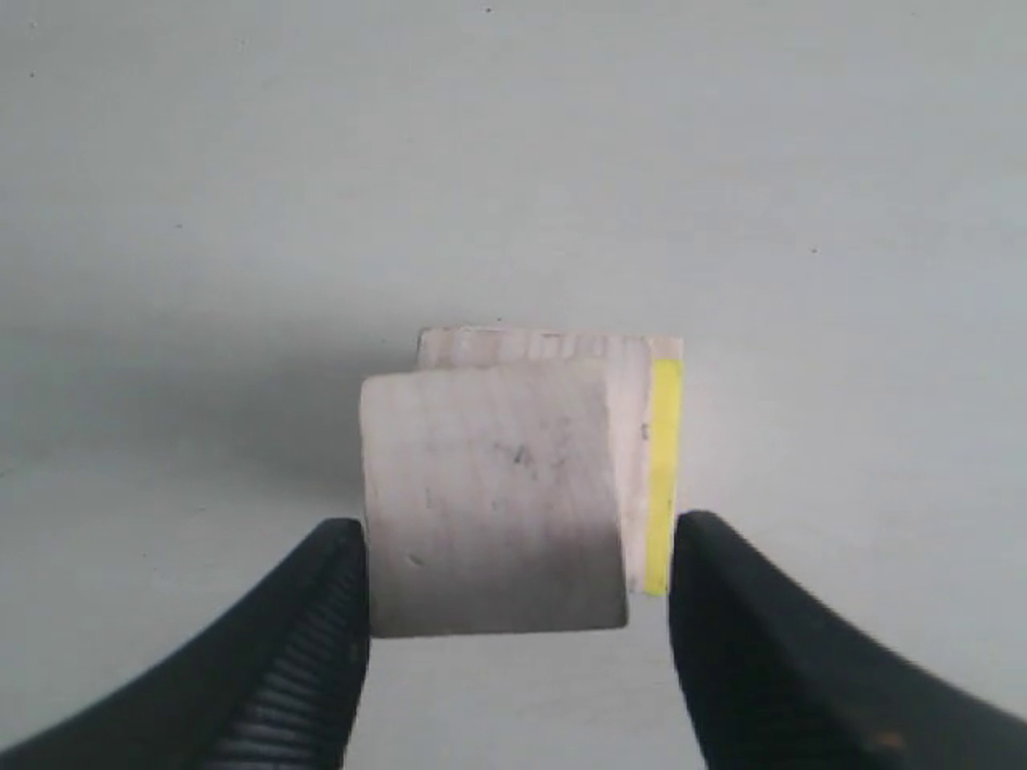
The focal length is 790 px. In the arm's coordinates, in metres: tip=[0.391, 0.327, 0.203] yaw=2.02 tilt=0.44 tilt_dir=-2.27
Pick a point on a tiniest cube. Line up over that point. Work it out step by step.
Tiniest cube: pixel (490, 498)
Where the gripper would land: (521, 575)
Error right in the picture ~ -0.005 m
Error up in the picture ~ 0.011 m
Picture right, in the arm's axes = (cos(yaw), sin(yaw)) = (cos(2.02), sin(2.02)) = (-0.434, 0.901)
Picture up, in the arm's axes = (-sin(yaw), cos(yaw)) = (-0.901, -0.434)
Move = error right * picture right + error up * picture up = -0.005 * (-0.434, 0.901) + 0.011 * (-0.901, -0.434) = (-0.008, -0.009) m
Goal = tip + move = (0.391, 0.327) + (-0.008, -0.009) = (0.383, 0.318) m
Length of the move = sqrt((-0.008)**2 + (-0.009)**2) = 0.012 m
Lined up before the move (within 0.02 m)? 0.012 < 0.02, so yes
